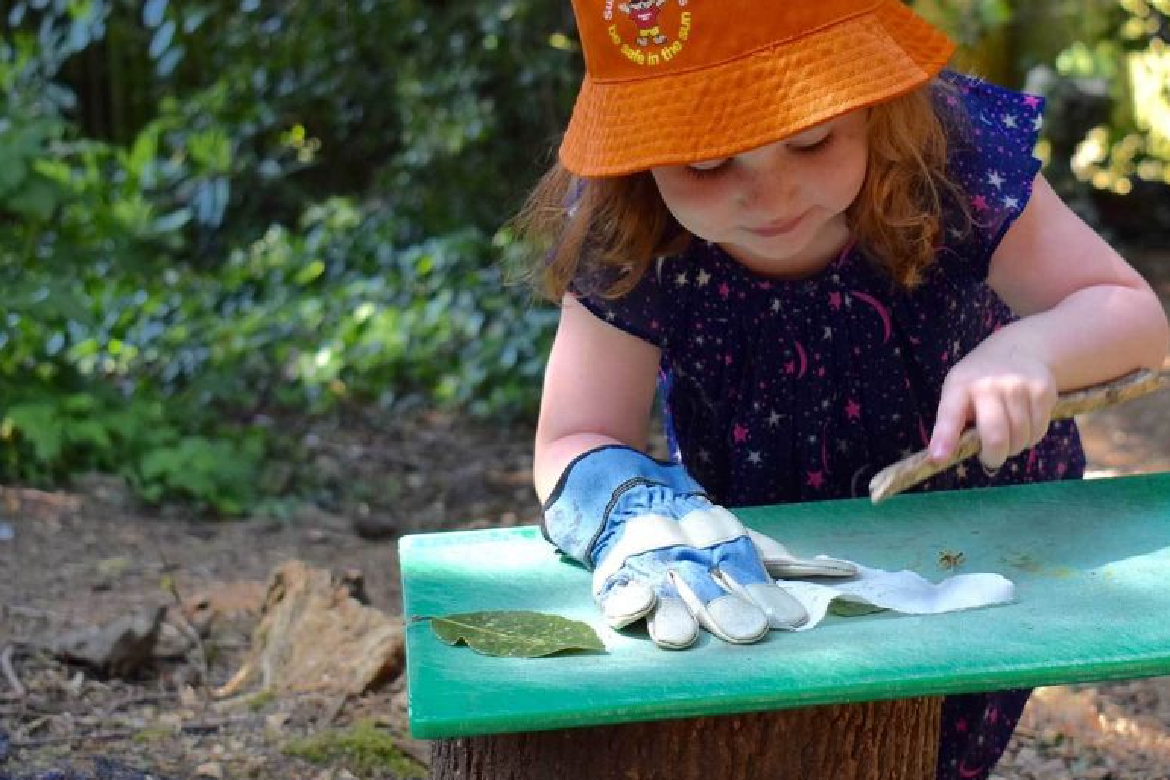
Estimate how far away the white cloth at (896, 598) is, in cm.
167.2
